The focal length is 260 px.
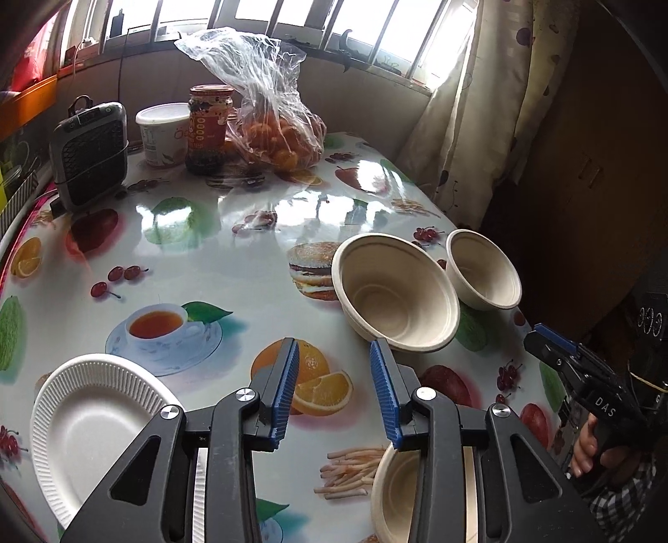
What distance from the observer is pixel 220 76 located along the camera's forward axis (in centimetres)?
28.3

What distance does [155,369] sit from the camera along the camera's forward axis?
6.15 inches

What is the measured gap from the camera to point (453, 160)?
0.517 metres

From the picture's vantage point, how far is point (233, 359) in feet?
0.610

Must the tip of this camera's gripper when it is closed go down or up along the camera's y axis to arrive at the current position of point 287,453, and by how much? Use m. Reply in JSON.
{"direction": "down", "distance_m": 0.089}

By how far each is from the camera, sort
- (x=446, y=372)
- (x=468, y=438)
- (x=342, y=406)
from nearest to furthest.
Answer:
(x=468, y=438) → (x=342, y=406) → (x=446, y=372)

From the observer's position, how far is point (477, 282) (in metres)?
0.337

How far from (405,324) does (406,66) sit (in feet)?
2.466

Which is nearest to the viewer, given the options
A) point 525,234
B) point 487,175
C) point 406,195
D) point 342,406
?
point 342,406

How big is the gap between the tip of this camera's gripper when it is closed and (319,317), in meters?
0.106

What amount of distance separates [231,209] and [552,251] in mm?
1020

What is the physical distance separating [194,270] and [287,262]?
98 mm

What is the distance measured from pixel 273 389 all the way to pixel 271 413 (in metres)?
0.011

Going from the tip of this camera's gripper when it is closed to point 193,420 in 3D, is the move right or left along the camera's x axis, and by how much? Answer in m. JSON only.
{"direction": "left", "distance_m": 0.045}

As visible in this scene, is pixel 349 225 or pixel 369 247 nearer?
pixel 369 247

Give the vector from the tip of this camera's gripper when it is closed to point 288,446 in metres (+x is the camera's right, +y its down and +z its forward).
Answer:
(-0.032, 0.085, 0.025)

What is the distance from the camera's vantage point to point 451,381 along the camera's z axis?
229 millimetres

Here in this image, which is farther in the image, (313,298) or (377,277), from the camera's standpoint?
(377,277)

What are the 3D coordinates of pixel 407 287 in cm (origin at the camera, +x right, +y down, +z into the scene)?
(8.2, 0.8, 27.2)

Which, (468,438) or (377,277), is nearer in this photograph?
(468,438)

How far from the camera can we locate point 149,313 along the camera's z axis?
0.597 ft

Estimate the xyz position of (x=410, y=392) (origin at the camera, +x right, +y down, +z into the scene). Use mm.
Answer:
(27, 39, 81)

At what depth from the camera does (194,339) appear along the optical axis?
18.5 cm

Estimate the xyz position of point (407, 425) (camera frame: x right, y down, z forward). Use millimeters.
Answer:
(23, 45, 68)

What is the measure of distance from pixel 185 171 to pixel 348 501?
0.448 m

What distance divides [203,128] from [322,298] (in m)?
0.282

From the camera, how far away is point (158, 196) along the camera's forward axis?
274 mm
